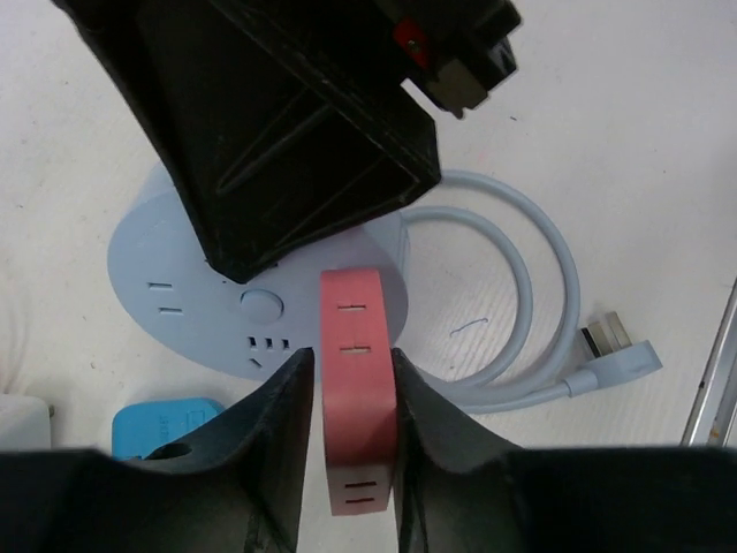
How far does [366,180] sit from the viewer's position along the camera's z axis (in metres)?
0.096

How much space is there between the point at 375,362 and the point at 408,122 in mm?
55

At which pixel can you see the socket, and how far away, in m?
(173, 277), 0.143 m

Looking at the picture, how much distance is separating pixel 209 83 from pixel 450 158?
209 mm

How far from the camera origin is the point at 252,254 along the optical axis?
0.402 feet

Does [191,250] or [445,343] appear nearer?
[191,250]

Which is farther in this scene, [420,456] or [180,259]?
[180,259]

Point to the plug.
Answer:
(355, 461)

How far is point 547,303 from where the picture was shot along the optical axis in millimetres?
260

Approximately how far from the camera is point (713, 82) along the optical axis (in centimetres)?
29.6

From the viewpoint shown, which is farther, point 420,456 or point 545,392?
point 545,392

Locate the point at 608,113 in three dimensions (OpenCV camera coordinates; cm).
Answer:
(15.0, -10.8, 28.7)

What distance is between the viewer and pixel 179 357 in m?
0.244

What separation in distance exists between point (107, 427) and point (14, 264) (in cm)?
10.7

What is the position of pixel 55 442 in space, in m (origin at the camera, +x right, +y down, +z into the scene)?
(-0.168, 0.085, 0.232)

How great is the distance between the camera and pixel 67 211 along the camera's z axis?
25.7cm

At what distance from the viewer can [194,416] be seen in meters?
0.223

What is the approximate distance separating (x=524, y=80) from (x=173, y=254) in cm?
25.1

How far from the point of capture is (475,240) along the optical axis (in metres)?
0.266
